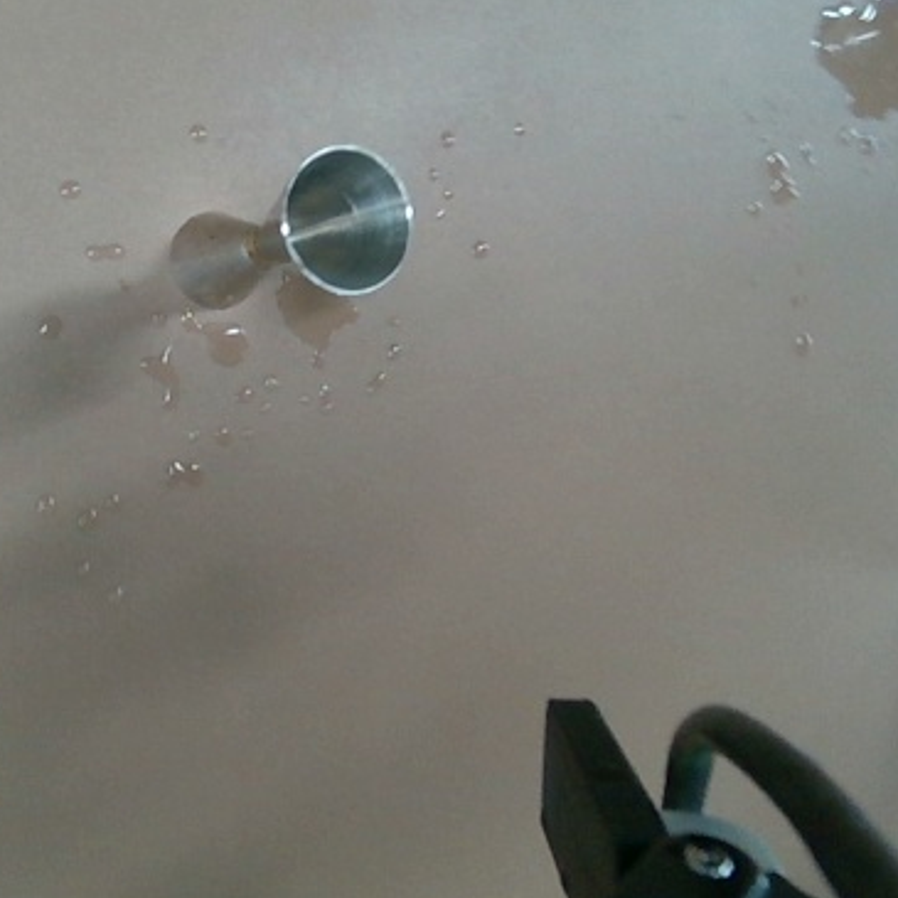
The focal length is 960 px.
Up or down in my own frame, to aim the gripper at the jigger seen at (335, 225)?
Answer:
Up.
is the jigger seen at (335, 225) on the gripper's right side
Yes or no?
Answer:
Yes.
